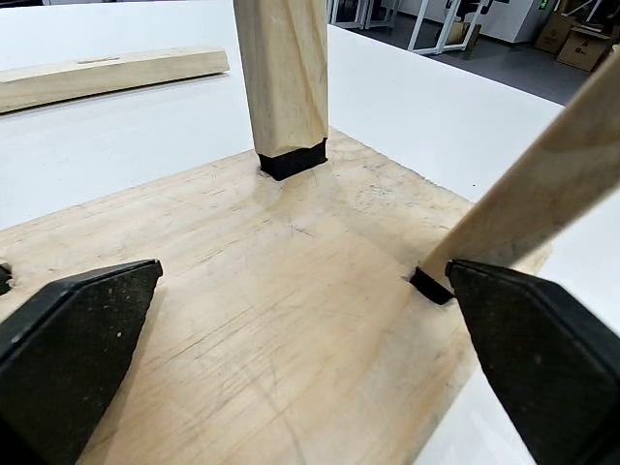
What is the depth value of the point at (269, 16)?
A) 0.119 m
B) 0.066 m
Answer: A) 0.119 m
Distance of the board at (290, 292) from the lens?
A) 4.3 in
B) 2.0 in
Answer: A) 4.3 in
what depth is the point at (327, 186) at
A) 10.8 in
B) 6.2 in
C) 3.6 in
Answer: B) 6.2 in
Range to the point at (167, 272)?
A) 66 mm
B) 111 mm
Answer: B) 111 mm
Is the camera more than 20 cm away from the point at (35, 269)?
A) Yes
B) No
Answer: B) No
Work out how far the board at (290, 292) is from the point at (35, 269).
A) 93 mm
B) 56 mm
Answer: A) 93 mm
